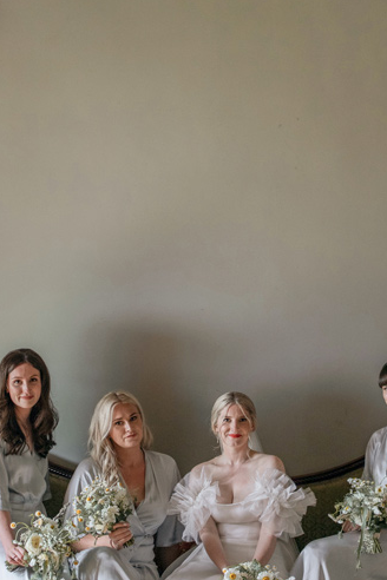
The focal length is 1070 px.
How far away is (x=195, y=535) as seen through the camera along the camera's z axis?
479 centimetres

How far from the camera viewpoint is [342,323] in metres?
5.61

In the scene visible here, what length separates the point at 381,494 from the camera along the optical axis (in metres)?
4.67

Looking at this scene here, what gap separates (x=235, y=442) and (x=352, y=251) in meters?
1.34

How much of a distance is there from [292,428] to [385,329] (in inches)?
28.0

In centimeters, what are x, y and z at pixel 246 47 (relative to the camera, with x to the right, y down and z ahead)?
(28, -128, 565)

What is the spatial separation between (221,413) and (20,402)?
3.00 ft

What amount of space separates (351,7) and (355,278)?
4.71 feet

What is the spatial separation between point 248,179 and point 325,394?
1.19 m

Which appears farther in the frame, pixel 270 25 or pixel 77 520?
pixel 270 25

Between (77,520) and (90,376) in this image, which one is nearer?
(77,520)

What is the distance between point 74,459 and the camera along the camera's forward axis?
18.2ft

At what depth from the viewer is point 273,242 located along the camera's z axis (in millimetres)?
5626

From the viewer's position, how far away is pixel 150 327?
5614 mm

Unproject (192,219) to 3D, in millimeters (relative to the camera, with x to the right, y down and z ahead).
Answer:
(-2, -368, 5632)

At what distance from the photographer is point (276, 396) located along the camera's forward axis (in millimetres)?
5590

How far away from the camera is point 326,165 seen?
5.64m

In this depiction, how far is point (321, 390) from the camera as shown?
5579mm

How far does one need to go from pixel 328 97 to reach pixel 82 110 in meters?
1.30

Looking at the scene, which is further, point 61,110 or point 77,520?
point 61,110

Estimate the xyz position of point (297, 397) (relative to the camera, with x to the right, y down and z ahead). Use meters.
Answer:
(0.54, 0.56, 5.58)
